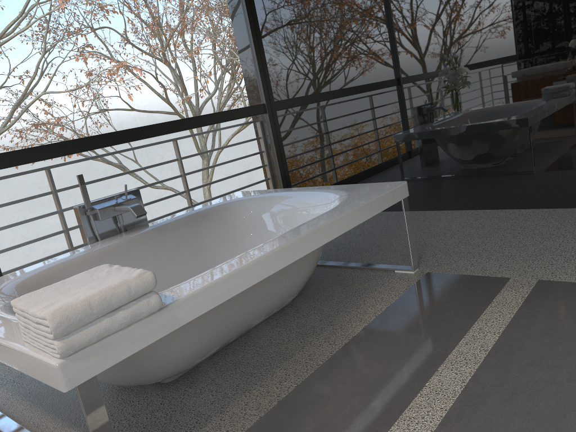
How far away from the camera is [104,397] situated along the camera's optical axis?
2075 millimetres

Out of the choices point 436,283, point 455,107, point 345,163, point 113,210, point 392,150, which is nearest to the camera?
point 436,283

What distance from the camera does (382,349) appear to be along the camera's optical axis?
6.59 feet

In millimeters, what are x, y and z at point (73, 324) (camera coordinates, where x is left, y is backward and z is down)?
(552, -1282, 293)

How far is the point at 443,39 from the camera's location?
3497mm

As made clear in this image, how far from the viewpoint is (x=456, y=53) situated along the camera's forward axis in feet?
11.4

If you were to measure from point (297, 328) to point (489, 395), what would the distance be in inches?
38.0

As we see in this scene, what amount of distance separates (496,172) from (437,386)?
2.24m

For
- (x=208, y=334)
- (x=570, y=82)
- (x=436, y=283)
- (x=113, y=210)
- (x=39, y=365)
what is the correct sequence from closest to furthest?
(x=39, y=365)
(x=208, y=334)
(x=436, y=283)
(x=113, y=210)
(x=570, y=82)

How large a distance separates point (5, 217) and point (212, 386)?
10.1ft

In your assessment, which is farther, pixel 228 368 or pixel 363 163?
pixel 363 163

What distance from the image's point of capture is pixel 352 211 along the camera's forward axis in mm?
2282

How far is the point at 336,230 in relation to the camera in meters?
2.18

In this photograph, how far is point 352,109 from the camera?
162 inches

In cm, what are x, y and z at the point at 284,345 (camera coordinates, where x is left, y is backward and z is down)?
(1, -221, 60)

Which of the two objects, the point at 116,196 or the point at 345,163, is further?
the point at 345,163

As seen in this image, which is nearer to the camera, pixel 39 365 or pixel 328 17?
pixel 39 365

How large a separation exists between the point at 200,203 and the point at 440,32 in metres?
4.41

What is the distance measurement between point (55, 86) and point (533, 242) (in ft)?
13.7

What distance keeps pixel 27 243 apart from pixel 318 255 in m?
4.38

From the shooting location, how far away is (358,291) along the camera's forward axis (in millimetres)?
2643

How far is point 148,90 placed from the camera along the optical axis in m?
5.36

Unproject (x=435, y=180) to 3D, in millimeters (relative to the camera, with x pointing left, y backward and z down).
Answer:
(-1132, -3838, -236)
